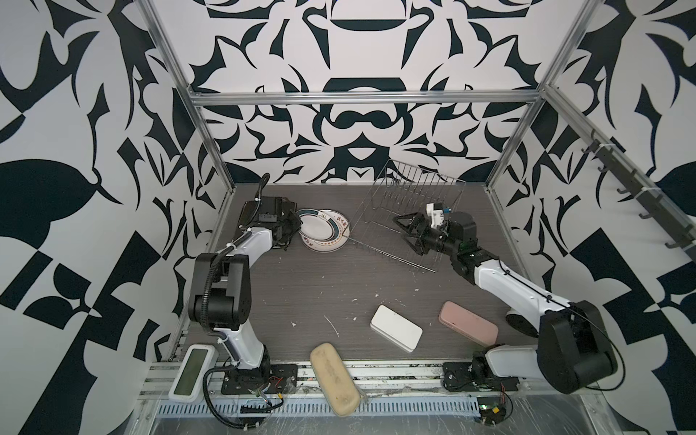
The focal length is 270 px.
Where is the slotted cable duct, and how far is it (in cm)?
(391, 407), 71.6 cm
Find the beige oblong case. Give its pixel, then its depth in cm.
(337, 383), 70.9 cm
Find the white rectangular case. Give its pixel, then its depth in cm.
(386, 323), 80.9 cm
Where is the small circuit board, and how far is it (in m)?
(492, 409), 0.718 m
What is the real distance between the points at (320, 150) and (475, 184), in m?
0.731
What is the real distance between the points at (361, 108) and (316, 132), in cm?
20.2
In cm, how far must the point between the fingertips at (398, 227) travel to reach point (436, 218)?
11.5
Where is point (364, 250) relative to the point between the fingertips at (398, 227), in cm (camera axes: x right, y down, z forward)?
-9.3, 9.3, 15.2
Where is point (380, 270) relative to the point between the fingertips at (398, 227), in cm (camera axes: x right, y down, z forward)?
-3.7, 16.3, 14.0
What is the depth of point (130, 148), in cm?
72.5
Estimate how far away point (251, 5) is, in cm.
76.9
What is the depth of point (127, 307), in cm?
69.6
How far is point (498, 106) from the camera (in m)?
1.017
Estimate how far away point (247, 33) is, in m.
0.823
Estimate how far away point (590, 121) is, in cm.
77.2
